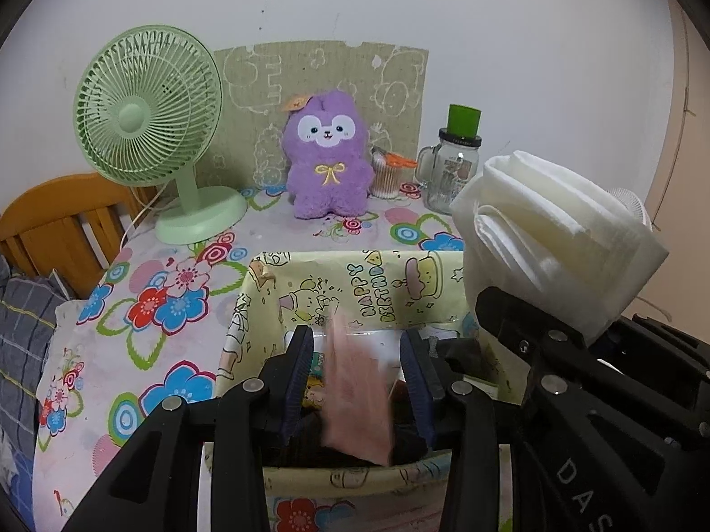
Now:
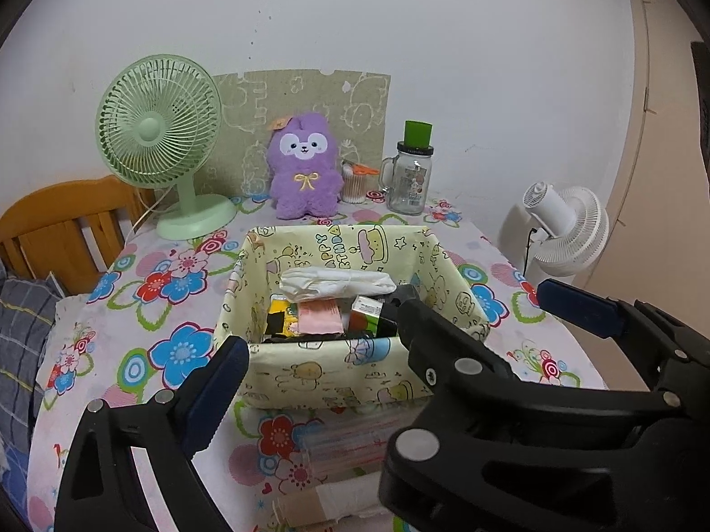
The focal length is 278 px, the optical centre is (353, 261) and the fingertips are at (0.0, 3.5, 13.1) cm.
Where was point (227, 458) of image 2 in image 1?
out of view
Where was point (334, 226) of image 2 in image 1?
[374, 252]
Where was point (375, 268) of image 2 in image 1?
[424, 304]
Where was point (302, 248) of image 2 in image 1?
[327, 282]
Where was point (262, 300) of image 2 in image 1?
[274, 348]
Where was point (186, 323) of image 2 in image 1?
[182, 363]
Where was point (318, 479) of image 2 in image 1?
out of view
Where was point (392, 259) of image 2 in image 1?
[447, 293]
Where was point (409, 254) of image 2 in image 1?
[466, 287]
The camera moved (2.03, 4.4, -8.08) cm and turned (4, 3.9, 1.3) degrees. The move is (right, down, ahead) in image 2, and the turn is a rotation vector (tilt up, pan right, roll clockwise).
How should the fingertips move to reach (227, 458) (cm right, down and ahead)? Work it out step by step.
Match in image 1: out of view, so can't triangulate
Depth by eye ≈ 16.9 cm
Right of the camera ≈ -10.4 cm
Down from the camera ≈ 16.2 cm
From the fingertips = (right, down, depth) - fingertips = (-10.4, 16.2, 16.9) - (0.0, 3.5, 13.1) = (-10.4, 12.7, 3.8) cm
Between the fingers? no
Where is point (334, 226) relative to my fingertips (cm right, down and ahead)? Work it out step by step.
Match in image 1: (374, 252)
Lens distortion: small
Corrected for the turn = (374, 252) rotated by (-4, -3.9, -1.3) degrees = (355, 271)
Parallax in y = 271 - 226 = 45 px
Pixels from centre = 271 - 261 = 10 px
Depth = (focal length · move down - pixels from centre · move ahead) / parallax = (278 · 4.4 - 10 · (-8.08)) / 45 = (1223.2 - (-80.8)) / 45 = 1304 / 45 = 29.0 cm
Right of the camera = (x - centre x) · depth / focal length = (334 - 353) · 29.0 / 278 = -2.0 cm
Down from the camera = (y - centre y) · depth / focal length = (226 - 261) · 29.0 / 278 = -3.7 cm
From the fingertips = (right, down, depth) - fingertips = (-2.0, -3.7, 29.0) - (0.0, 3.5, 13.1) = (-2.0, -7.2, 15.9) cm
Between the fingers? no
